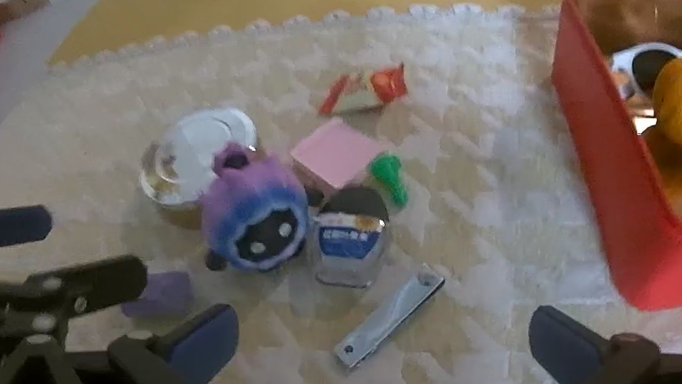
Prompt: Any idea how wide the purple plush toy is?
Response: 4.8 centimeters

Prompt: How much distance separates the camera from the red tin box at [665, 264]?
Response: 15.7 centimeters

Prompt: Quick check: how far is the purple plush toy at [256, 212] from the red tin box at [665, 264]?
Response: 17.0 centimeters

